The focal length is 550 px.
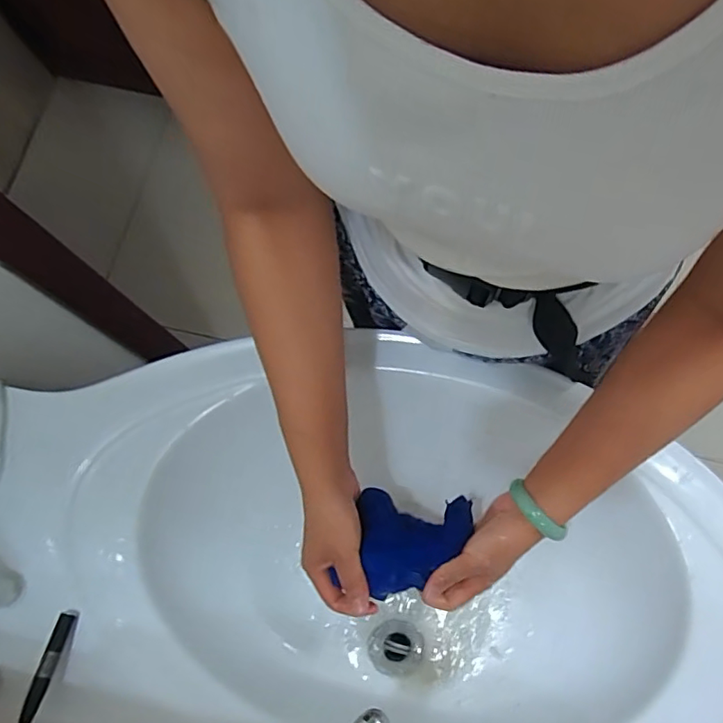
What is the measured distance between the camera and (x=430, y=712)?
55.9 centimetres

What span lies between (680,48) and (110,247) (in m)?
1.88

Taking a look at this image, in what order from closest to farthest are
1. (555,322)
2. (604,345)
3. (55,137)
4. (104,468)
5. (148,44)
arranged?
(148,44) → (555,322) → (604,345) → (104,468) → (55,137)

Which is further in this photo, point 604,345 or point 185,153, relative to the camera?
point 185,153

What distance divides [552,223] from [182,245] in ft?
5.65

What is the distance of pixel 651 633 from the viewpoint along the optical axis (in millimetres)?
472

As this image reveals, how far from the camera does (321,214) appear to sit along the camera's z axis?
45.7 centimetres

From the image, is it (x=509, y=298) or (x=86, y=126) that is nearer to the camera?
(x=509, y=298)

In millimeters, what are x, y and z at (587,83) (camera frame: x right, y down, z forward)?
(84, -97, 212)

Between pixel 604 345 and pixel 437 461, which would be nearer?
pixel 604 345

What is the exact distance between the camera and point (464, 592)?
1.573 feet

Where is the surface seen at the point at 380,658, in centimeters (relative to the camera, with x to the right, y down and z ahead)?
(2.3, 35.4, 60.1)

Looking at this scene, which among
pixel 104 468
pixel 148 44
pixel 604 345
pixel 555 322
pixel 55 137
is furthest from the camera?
pixel 55 137

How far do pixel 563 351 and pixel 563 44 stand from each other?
303 mm

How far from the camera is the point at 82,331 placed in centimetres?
99.1

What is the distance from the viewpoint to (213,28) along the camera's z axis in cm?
29.6

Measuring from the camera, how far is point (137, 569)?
1.860 ft

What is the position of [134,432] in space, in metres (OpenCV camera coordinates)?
(-0.225, 0.083, 0.613)

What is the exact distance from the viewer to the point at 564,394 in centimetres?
55.7

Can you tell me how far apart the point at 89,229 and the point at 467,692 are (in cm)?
175.0

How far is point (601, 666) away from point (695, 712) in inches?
4.10

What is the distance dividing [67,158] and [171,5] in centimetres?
189.3

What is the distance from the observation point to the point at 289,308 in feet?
1.52
